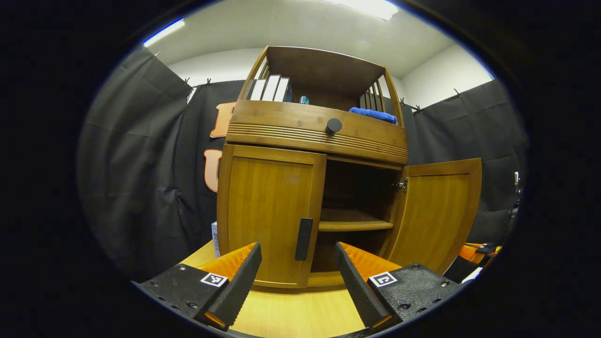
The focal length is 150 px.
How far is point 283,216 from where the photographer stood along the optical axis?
0.37 m

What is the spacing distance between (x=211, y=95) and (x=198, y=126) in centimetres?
32.1

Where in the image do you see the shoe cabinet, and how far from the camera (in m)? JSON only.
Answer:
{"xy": [319, 141], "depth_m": 0.386}

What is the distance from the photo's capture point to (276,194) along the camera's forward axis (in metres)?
0.37

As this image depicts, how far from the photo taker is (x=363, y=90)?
0.73 metres

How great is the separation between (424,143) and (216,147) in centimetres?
163.7

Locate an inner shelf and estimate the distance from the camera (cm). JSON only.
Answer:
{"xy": [354, 224], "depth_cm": 42.3}

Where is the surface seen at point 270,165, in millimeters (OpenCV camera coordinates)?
(-72, -16, 374)

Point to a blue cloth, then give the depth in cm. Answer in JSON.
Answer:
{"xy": [373, 114], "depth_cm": 43.4}

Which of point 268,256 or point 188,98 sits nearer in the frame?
point 268,256

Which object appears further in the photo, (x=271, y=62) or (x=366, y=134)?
(x=271, y=62)

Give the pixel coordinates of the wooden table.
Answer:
[291,314]

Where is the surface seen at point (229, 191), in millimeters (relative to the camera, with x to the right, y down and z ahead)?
(-182, 61, 360)

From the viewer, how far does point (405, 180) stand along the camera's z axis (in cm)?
38.2

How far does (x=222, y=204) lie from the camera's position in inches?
13.96

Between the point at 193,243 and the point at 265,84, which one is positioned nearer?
the point at 265,84

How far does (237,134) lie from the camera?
368mm

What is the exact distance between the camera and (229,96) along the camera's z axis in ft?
3.02

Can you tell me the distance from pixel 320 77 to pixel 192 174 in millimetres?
1108

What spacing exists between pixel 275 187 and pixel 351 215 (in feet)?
1.21

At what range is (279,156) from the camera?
37.3 centimetres
